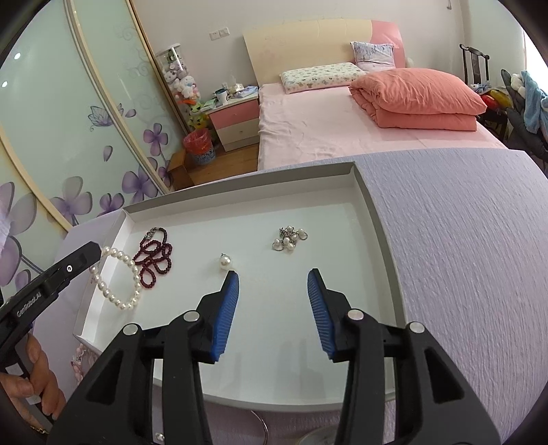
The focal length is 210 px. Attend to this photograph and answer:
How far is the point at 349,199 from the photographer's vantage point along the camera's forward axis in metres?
0.21

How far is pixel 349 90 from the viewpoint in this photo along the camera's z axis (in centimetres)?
119.0

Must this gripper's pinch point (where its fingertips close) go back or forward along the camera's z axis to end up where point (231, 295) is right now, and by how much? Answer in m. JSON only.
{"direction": "back", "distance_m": 0.029}

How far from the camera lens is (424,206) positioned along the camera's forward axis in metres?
0.18

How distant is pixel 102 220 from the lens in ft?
1.10

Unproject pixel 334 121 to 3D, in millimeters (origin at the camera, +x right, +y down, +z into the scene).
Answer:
(309, -509, 949)

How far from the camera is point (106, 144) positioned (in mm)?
966

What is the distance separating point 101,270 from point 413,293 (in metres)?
0.35

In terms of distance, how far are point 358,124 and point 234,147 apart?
125.6cm

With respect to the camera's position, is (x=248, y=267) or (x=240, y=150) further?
(x=240, y=150)

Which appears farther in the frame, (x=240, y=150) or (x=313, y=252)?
(x=240, y=150)

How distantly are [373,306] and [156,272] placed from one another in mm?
221

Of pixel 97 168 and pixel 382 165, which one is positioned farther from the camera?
pixel 97 168

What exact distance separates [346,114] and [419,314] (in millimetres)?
1113

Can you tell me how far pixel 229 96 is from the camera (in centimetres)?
160.2

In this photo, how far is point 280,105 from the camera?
1226mm

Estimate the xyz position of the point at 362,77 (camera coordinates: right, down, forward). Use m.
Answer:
(0.493, -0.802, 0.891)

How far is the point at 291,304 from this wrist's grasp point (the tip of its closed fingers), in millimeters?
41

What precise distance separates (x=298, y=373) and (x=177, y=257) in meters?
0.17

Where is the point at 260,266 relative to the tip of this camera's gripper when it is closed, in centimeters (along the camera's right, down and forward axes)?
(-1.3, 0.3, 5.6)

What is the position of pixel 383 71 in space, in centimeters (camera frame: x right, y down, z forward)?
(60.4, -82.8, 81.8)

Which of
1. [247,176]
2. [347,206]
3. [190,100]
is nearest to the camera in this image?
[347,206]

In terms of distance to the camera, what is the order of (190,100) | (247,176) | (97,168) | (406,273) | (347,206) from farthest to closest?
(190,100), (97,168), (247,176), (347,206), (406,273)

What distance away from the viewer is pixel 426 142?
2.315 ft

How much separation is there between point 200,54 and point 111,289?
2081 mm

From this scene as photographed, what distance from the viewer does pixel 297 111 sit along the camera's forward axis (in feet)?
3.63

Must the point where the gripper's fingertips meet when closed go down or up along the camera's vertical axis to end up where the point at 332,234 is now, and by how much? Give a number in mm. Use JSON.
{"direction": "up", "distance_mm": 25}
